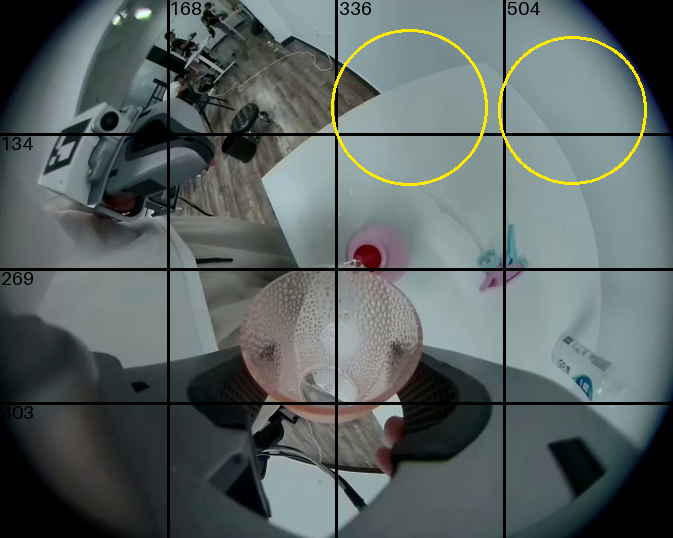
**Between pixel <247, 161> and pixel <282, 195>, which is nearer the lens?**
Pixel <282, 195>

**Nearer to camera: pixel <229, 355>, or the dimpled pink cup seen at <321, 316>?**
Pixel <229, 355>

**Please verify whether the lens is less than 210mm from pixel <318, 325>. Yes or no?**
Yes

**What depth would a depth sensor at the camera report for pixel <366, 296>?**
86mm

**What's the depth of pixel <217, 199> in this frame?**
1566mm

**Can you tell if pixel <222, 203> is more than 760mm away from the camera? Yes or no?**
Yes

